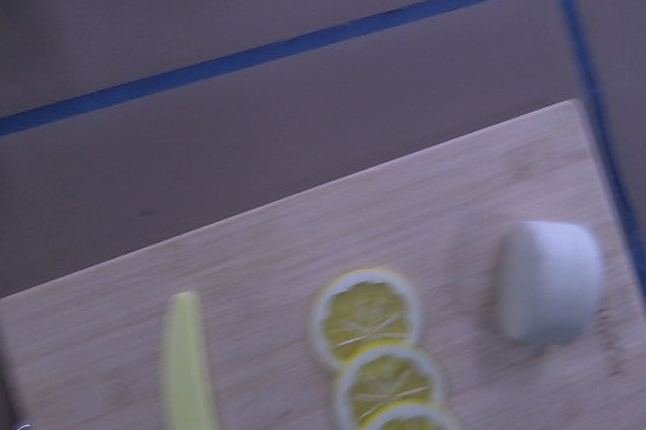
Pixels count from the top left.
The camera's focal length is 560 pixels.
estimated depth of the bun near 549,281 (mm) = 272
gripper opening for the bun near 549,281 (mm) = 54
